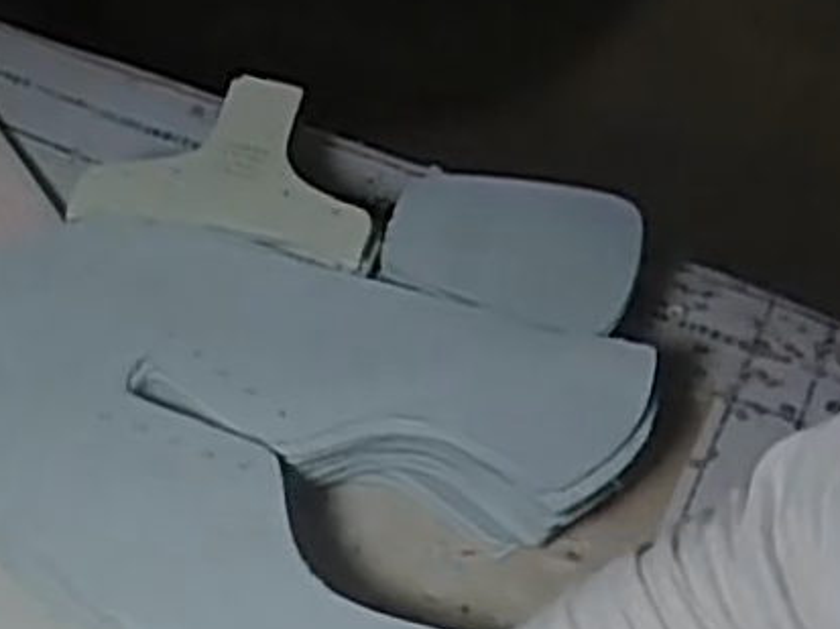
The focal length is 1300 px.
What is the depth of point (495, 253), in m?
0.55
